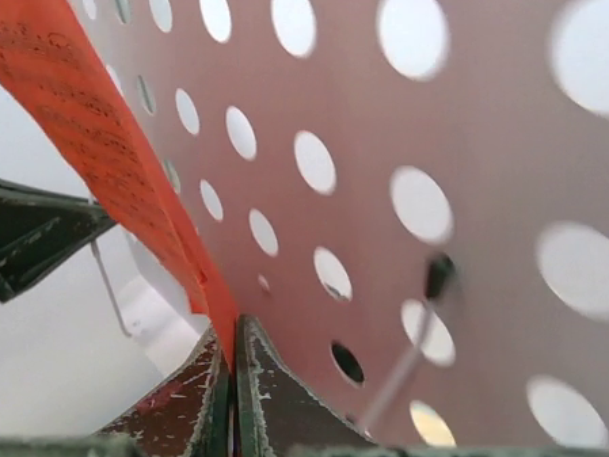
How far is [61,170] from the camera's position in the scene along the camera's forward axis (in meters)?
0.86

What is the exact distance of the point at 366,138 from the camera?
6.12 inches

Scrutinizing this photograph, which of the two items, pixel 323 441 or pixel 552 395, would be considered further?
pixel 552 395

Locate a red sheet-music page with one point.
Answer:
(56, 92)

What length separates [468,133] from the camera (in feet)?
0.42

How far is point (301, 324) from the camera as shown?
0.795 feet

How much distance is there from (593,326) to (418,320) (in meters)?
0.06

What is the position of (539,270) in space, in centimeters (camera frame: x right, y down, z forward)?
(4.9, 0.9, 12.7)

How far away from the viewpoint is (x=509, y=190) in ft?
0.41

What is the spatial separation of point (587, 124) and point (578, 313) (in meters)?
0.04

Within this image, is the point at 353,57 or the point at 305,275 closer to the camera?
the point at 353,57

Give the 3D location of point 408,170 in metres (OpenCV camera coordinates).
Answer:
(0.025, -0.014, 0.148)

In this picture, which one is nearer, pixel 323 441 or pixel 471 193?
pixel 323 441

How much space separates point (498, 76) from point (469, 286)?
52mm

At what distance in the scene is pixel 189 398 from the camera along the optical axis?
0.09 m

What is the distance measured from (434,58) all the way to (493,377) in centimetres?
7.9

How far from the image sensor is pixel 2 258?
330mm

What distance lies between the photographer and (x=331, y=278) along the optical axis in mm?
204
